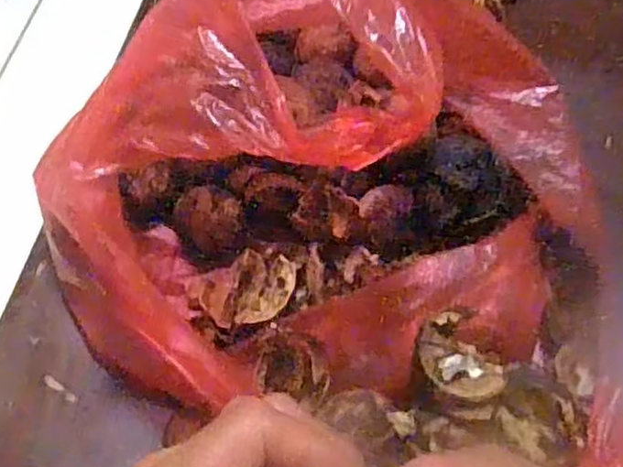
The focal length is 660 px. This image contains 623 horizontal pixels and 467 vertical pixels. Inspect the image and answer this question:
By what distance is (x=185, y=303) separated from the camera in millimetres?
315

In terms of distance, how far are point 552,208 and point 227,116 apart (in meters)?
0.173

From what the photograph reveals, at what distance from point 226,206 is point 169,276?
49mm

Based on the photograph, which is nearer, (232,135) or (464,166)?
(232,135)

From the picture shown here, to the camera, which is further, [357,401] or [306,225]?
[306,225]

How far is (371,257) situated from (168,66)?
13.6 cm

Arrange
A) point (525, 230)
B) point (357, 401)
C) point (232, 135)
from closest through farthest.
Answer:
point (232, 135) → point (357, 401) → point (525, 230)

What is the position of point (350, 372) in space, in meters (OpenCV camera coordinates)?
(0.016, 0.059, 0.285)

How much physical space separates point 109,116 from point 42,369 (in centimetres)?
13.3

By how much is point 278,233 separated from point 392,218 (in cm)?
5.5

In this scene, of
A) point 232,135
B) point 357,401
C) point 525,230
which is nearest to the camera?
point 232,135

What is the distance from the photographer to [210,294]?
1.034 feet

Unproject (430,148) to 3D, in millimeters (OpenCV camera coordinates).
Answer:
(57, -42, 325)

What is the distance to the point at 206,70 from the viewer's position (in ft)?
0.753

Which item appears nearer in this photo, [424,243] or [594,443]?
[594,443]

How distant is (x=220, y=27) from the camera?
0.232m

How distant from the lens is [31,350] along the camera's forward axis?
303mm

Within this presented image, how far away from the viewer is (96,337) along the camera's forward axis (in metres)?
0.300

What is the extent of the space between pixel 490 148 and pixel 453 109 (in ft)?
0.088

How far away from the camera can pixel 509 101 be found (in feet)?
1.067

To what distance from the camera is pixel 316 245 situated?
0.318m

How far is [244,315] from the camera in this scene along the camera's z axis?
30.9 centimetres

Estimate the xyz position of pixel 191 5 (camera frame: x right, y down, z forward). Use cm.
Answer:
(-4.3, -8.2, 23.3)
